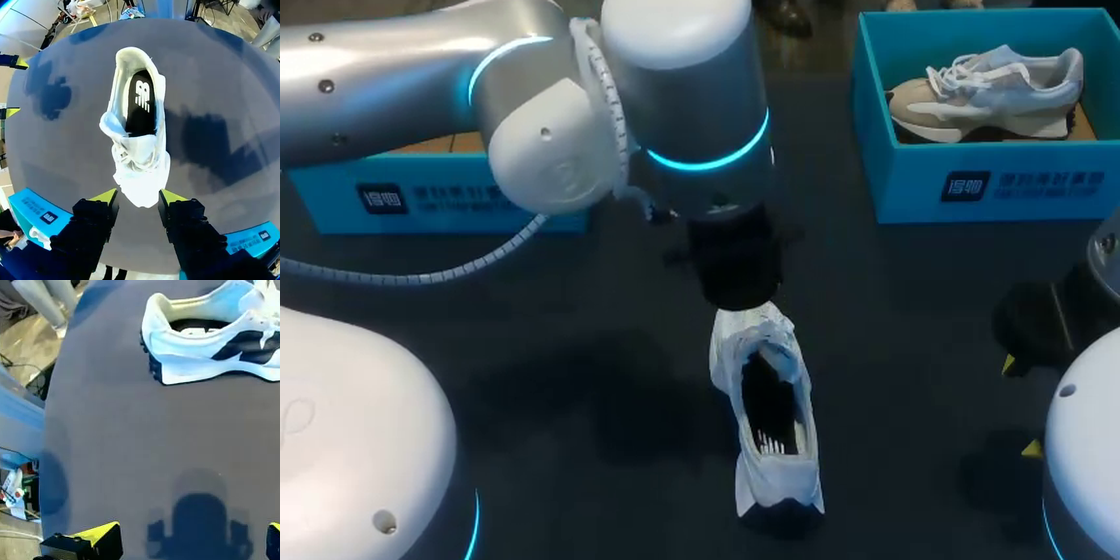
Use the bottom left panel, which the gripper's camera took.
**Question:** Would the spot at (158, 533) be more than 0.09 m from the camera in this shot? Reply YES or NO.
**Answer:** YES

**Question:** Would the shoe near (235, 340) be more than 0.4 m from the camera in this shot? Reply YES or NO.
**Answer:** NO

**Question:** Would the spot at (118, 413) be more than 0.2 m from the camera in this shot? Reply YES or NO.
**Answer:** YES

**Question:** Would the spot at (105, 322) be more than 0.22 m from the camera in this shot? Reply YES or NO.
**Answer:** YES

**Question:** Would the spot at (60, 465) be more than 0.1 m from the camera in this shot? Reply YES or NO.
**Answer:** YES

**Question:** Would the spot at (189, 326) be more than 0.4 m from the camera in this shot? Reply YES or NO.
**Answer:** NO

